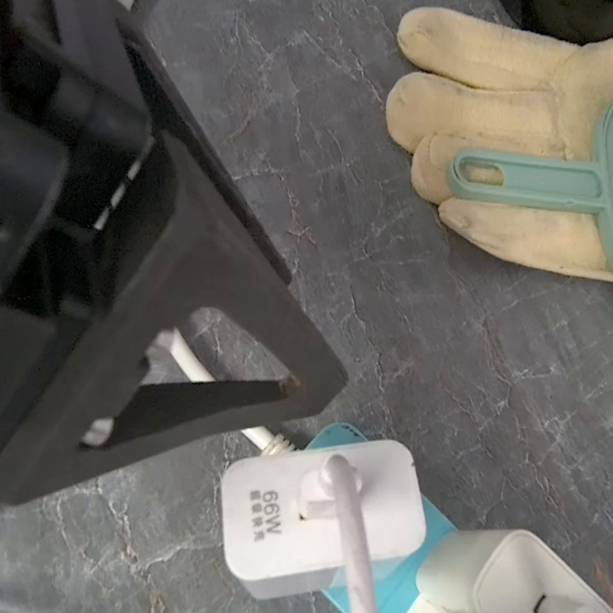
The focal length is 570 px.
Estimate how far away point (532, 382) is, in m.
0.260
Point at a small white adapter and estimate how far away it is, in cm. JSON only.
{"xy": [284, 555], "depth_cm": 12.9}
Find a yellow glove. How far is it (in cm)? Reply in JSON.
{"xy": [510, 90], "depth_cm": 29.4}
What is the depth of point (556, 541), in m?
0.244
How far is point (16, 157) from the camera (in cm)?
6.9
